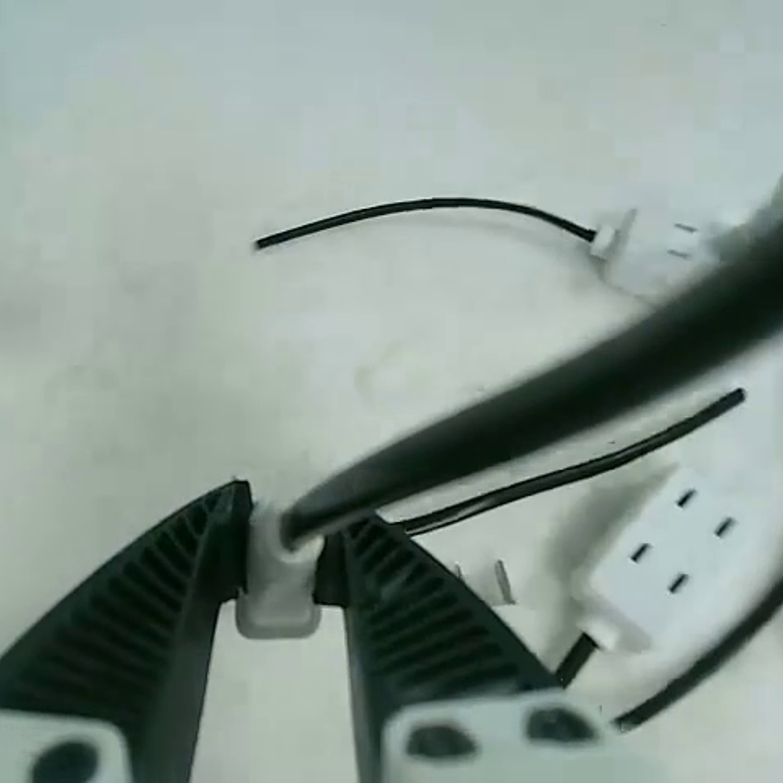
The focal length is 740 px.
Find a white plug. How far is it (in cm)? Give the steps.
Location: (273, 601)
Opposite edges: (246, 570), (316, 576)
Size in pixels = √((316 − 246)² + (576 − 570)²) = 70 px
Real size ≈ 1.2 cm
Distance from the camera = focal length × real size ÷ size in pixels = 740 × 1.2 ÷ 70 = 12.7 cm
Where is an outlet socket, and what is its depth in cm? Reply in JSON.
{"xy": [669, 563], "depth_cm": 22.6}
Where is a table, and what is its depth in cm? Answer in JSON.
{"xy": [106, 129], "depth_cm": 32.4}
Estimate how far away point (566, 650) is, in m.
0.219
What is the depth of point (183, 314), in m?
0.280
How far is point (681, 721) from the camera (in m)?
0.208
